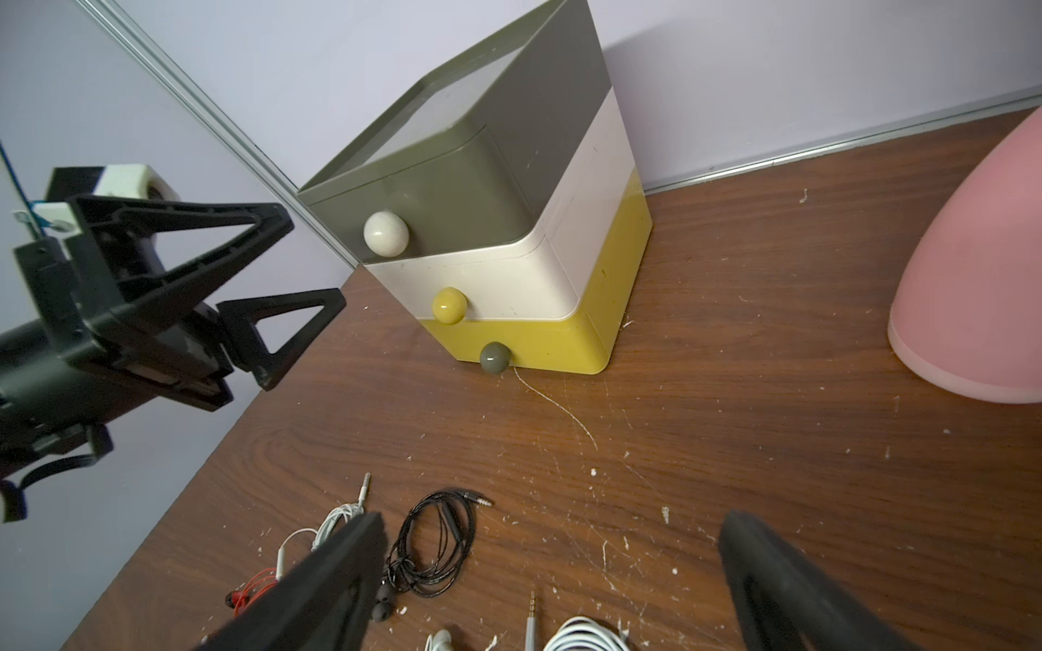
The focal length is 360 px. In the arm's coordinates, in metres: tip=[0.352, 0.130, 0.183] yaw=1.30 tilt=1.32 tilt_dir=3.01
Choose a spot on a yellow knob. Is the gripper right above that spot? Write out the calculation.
Yellow knob: at (450, 301)
Going straight down, the gripper lands at: (684, 647)
Offset right in the image ~ -0.101 m
Offset up in the image ~ 0.190 m
Image right, in the arm's axes = (cos(yaw), sin(yaw)) = (cos(1.30), sin(1.30)) = (0.267, 0.964)
Image up, in the arm's axes = (-sin(yaw), cos(yaw)) = (-0.964, 0.267)
Move = offset right * image right + offset up * image up = -0.101 * (0.267, 0.964) + 0.190 * (-0.964, 0.267) = (-0.210, -0.047) m
Goal = tip + move = (0.352, 0.130) + (-0.210, -0.047) = (0.142, 0.083) m
Length of the move = sqrt((-0.210)**2 + (-0.047)**2) = 0.215 m
Lined up (within 0.02 m)? 0.215 >= 0.02, so no
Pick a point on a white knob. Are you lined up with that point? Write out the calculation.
White knob: at (385, 231)
Going straight down, the gripper lands at: (684, 647)
Offset right in the image ~ -0.102 m
Offset up in the image ~ 0.183 m
Image right, in the arm's axes = (cos(yaw), sin(yaw)) = (cos(1.30), sin(1.30)) = (0.267, 0.964)
Image up, in the arm's axes = (-sin(yaw), cos(yaw)) = (-0.964, 0.267)
Move = offset right * image right + offset up * image up = -0.102 * (0.267, 0.964) + 0.183 * (-0.964, 0.267) = (-0.204, -0.049) m
Goal = tip + move = (0.352, 0.130) + (-0.204, -0.049) = (0.148, 0.081) m
Length of the move = sqrt((-0.204)**2 + (-0.049)**2) = 0.210 m
Lined up (within 0.02 m)? 0.210 >= 0.02, so no
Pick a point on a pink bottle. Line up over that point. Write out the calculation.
Pink bottle: at (964, 333)
Going straight down, the gripper lands at: (684, 647)
Offset right in the image ~ 0.179 m
Offset up in the image ~ 0.100 m
Image right, in the arm's axes = (cos(yaw), sin(yaw)) = (cos(1.30), sin(1.30)) = (0.267, 0.964)
Image up, in the arm's axes = (-sin(yaw), cos(yaw)) = (-0.964, 0.267)
Move = offset right * image right + offset up * image up = 0.179 * (0.267, 0.964) + 0.100 * (-0.964, 0.267) = (-0.049, 0.199) m
Goal = tip + move = (0.352, 0.130) + (-0.049, 0.199) = (0.303, 0.329) m
Length of the move = sqrt((-0.049)**2 + 0.199**2) = 0.205 m
Lined up to begin with (within 0.02 m)? 0.205 >= 0.02, so no
